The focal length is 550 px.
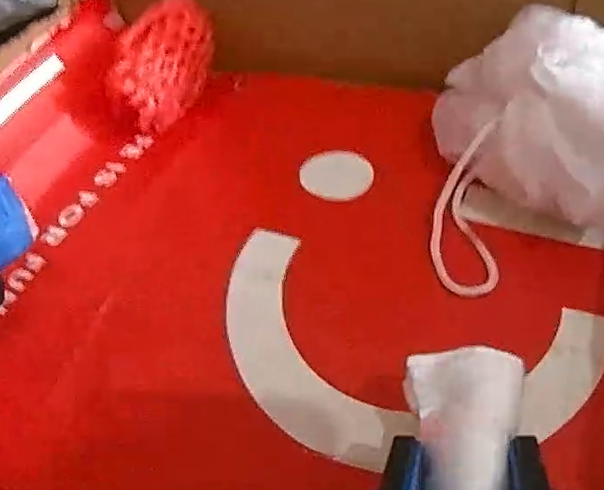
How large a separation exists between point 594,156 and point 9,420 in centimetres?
22.5

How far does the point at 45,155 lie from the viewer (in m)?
0.27

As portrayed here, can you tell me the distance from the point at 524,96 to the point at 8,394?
21.5cm

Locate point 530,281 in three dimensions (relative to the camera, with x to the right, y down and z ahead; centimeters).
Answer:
(7.9, 1.2, 17.6)

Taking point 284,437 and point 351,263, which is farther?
point 351,263

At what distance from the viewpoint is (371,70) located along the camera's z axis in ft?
0.90

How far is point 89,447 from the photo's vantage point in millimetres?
158

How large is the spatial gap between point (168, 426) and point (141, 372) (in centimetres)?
2.4

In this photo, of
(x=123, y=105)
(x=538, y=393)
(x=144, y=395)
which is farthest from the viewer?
(x=123, y=105)

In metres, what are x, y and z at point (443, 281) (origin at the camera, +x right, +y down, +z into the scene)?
(0.048, 0.012, 0.179)

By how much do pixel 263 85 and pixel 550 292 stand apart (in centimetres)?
19.5

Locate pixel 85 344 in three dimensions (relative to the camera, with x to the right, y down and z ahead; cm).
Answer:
(-8.2, 3.3, 18.7)

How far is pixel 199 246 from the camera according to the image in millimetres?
211

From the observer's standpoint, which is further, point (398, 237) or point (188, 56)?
point (188, 56)

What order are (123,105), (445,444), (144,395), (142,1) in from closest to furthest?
1. (445,444)
2. (144,395)
3. (123,105)
4. (142,1)

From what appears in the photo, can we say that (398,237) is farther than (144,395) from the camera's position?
Yes

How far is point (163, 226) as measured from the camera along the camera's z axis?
0.732 feet

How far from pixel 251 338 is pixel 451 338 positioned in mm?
65

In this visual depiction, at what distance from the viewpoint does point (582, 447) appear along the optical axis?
0.13 meters

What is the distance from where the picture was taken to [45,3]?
271mm

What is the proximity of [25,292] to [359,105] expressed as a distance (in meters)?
0.18

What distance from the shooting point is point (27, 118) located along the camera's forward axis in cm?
27.4

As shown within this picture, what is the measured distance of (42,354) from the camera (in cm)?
18.8
